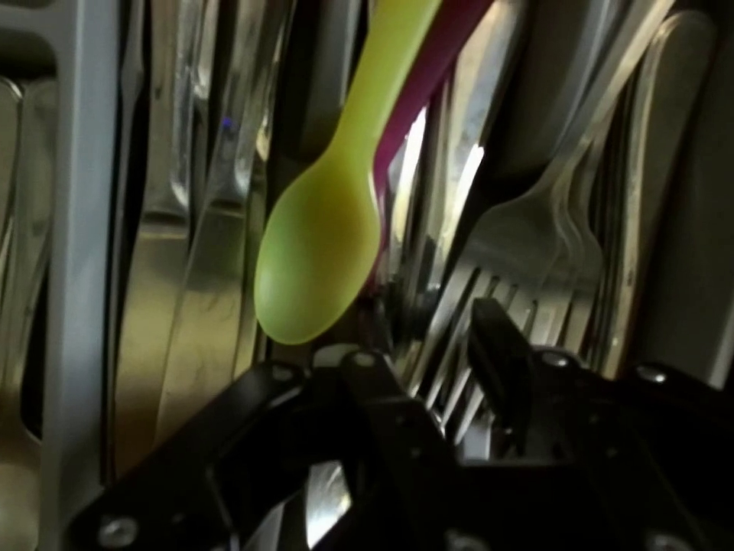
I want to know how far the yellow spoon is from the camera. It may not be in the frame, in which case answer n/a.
The distance between the camera and the yellow spoon comes out to 161mm.
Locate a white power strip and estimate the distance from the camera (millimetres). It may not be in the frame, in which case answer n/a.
n/a
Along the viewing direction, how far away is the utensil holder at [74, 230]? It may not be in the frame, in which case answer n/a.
Measured from the camera, the utensil holder at [74, 230] is 145mm away.
